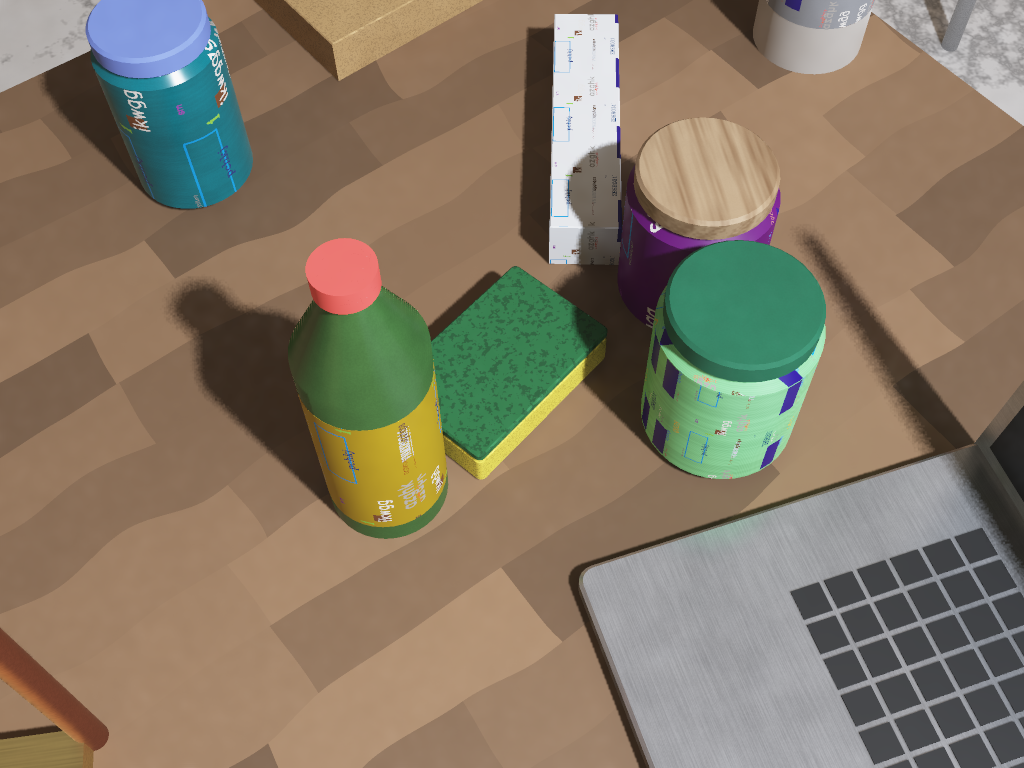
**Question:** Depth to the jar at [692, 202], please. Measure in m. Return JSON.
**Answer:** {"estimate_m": 0.625}

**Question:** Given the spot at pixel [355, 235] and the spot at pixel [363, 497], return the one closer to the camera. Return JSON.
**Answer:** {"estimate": "spot at pixel [363, 497]"}

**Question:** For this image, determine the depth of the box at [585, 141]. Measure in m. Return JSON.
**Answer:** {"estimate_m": 0.743}

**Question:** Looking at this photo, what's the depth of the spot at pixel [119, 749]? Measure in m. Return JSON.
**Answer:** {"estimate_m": 0.584}

